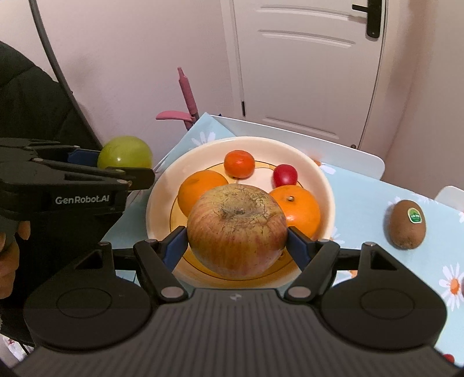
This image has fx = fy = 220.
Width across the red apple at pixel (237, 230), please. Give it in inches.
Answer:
2.4 in
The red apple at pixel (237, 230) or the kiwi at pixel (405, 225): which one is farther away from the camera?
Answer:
the kiwi
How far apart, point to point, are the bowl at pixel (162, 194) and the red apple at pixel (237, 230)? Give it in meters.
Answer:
0.160 m
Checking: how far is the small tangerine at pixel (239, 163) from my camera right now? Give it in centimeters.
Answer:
26.1 cm
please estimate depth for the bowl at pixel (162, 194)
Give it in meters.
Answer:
0.248 m
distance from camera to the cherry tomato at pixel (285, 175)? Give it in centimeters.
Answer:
24.6 cm
